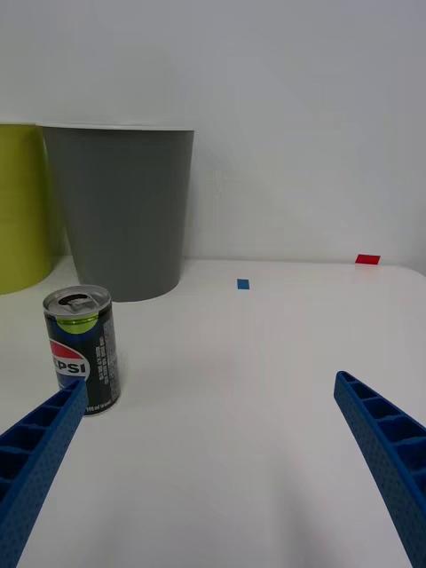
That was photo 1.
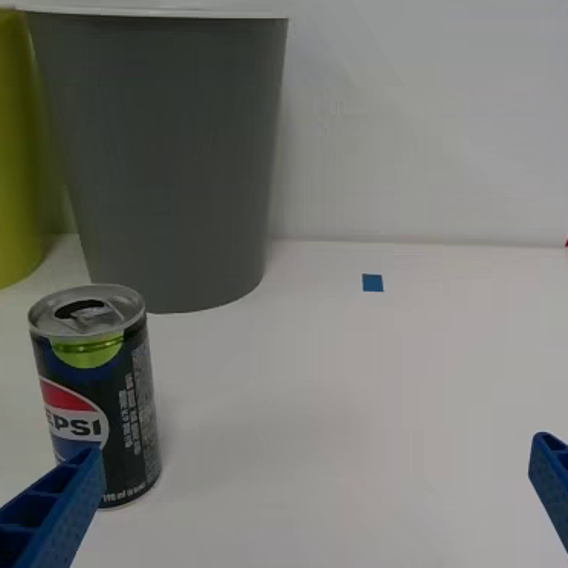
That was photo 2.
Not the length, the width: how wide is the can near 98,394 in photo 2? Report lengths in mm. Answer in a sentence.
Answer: The true width of the can near 98,394 in photo 2 is 49 mm.
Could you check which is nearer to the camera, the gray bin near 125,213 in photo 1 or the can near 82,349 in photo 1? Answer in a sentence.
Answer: Between the can near 82,349 in photo 1 and the gray bin near 125,213 in photo 1, the nearer to the camera turns out to be the can.
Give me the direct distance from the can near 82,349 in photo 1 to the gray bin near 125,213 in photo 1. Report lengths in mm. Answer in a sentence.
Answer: The gray bin near 125,213 in photo 1 lies at a distance from the can near 82,349 in photo 1 of about 211 mm.
